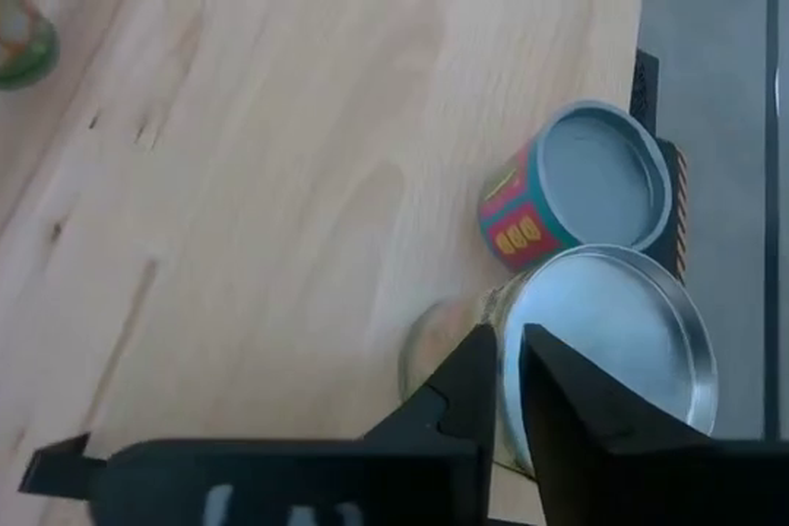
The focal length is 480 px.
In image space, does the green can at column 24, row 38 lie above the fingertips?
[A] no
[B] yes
B
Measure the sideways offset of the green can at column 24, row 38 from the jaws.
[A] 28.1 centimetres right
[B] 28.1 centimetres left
B
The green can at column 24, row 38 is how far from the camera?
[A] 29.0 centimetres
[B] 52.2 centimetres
A
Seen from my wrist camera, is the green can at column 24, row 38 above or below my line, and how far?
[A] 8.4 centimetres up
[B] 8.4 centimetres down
A
